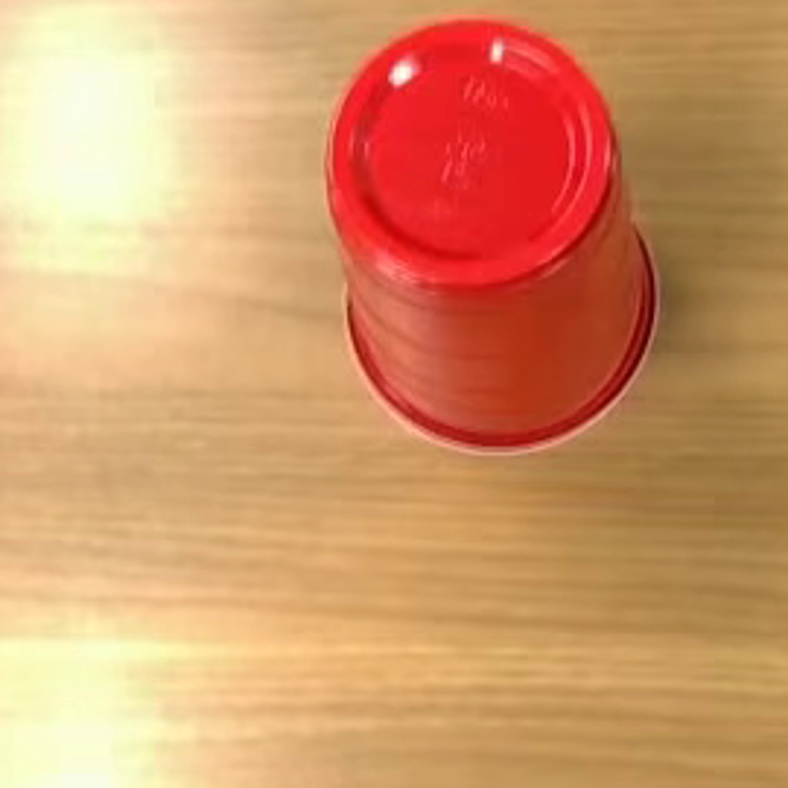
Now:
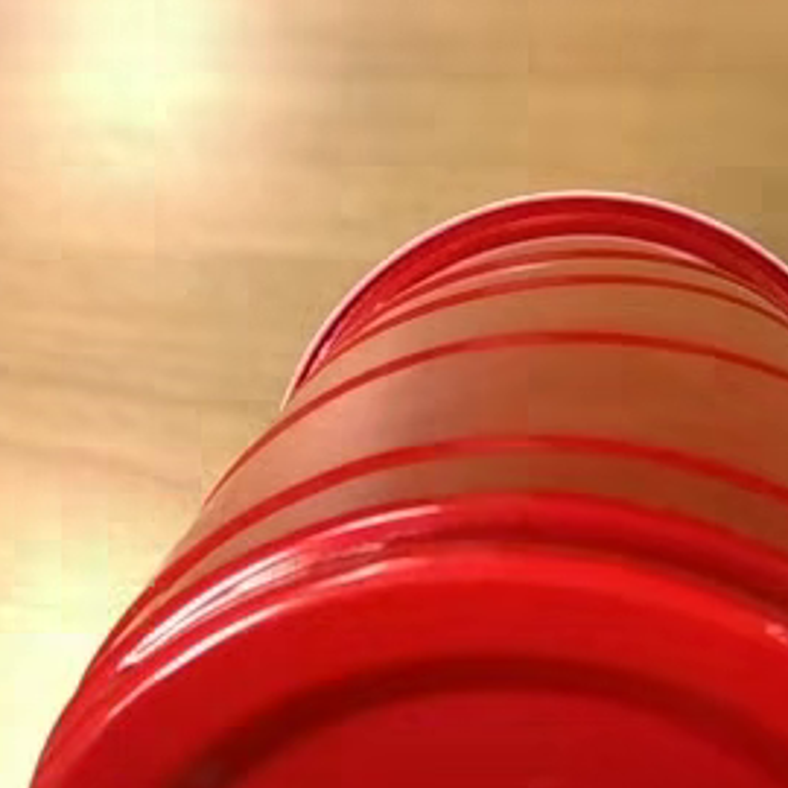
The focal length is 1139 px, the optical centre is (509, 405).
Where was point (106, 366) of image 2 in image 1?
[111, 212]
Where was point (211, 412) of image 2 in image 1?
[195, 237]
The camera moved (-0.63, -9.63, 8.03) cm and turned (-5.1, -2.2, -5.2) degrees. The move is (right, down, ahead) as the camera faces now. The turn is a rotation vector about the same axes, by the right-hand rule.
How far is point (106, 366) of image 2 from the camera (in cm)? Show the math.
Same point in image 1: (111, 212)
Lens distortion: small
Without the rotation = (111, 212) rotated by (5.1, 2.2, 5.2) degrees = (176, 75)
Shift in y = 75 - 366 = -291 px
Pixels from centre = 75 - 405 = -330 px
Depth = (focal length * move down - pixels from centre * move ahead) / shift = (1139 * (-9.63) - (-330) * 8.03) / (-291) = (-10968.57 - (-2649.9)) / (-291) = -8318.67 / (-291) = 28.6 cm
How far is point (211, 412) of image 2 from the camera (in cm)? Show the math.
Same point in image 1: (195, 237)
Lens distortion: small
Without the rotation = (195, 237) rotated by (5.1, 2.2, 5.2) degrees = (257, 108)
Shift in y = 108 - 412 = -304 px
Pixels from centre = 108 - 405 = -297 px
Depth = (focal length * move down - pixels from centre * move ahead) / shift = (1139 * (-9.63) - (-297) * 8.03) / (-304) = (-10968.57 - (-2384.91)) / (-304) = -8583.66 / (-304) = 28.2 cm
